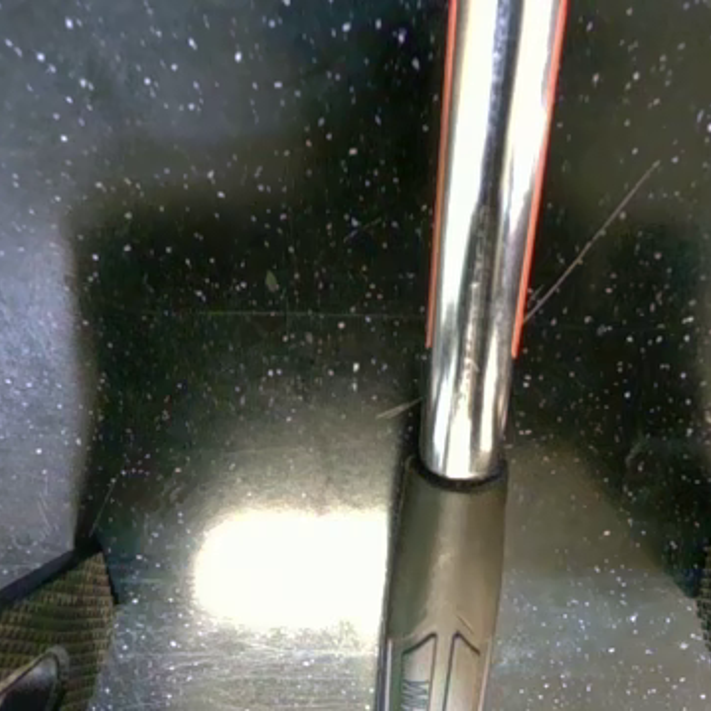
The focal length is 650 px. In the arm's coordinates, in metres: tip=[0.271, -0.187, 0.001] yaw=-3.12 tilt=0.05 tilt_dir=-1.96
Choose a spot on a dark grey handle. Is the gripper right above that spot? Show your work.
Dark grey handle: pixel (439, 595)
Spot straight below the gripper: (407, 560)
Error right in the image ≈ 0.004 m
Error up in the image ≈ 0.004 m
Image right, in the arm's axes = (cos(yaw), sin(yaw)) = (cos(-3.12), sin(-3.12)) = (-1.000, -0.022)
Image up, in the arm's axes = (-sin(yaw), cos(yaw)) = (0.022, -1.000)
Move = error right · image right + error up · image up = 0.004 · (-1.000, -0.022) + 0.004 · (0.022, -1.000) = (-0.004, -0.004) m
Goal = tip + move = (0.271, -0.187) + (-0.004, -0.004) = (0.267, -0.191) m
Length of the move = √((-0.004)² + (-0.004)²) = 0.006 m
Lined up (within 0.02 m)? 0.006 < 0.02, so yes
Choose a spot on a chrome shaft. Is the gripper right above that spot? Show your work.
Chrome shaft: pixel (478, 220)
Spot straight below the gripper: (407, 560)
Error right in the image ≈ 0.006 m
Error up in the image ≈ 0.054 m
Image right, in the arm's axes = (cos(yaw), sin(yaw)) = (cos(-3.12), sin(-3.12)) = (-1.000, -0.022)
Image up, in the arm's axes = (-sin(yaw), cos(yaw)) = (0.022, -1.000)
Move = error right · image right + error up · image up = 0.006 · (-1.000, -0.022) + 0.054 · (0.022, -1.000) = (-0.005, -0.054) m
Goal = tip + move = (0.271, -0.187) + (-0.005, -0.054) = (0.266, -0.241) m
Length of the move = √((-0.005)² + (-0.054)²) = 0.054 m
Lined up (within 0.02 m)? 0.054 ≥ 0.02, so no
